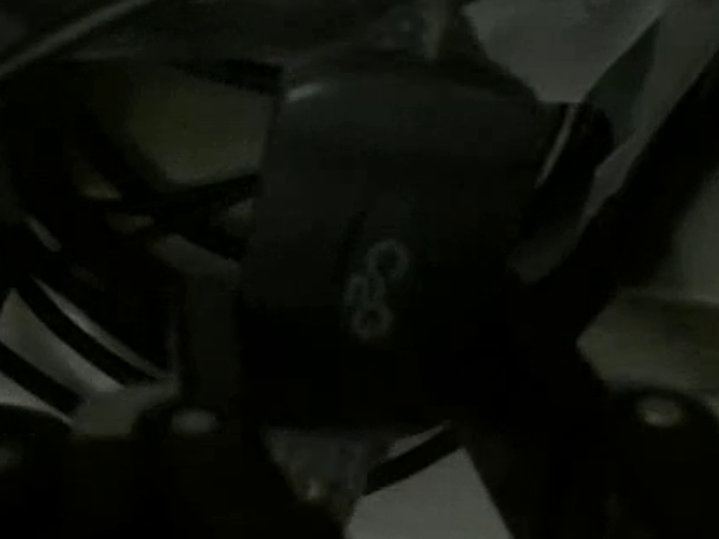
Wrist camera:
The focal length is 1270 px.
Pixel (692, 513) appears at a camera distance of 11 centimeters.
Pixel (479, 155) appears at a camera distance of 16 centimeters.
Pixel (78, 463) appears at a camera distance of 12 centimeters.
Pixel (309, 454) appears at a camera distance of 17 centimeters.
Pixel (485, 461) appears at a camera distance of 16 centimeters.
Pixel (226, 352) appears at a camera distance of 14 centimeters.
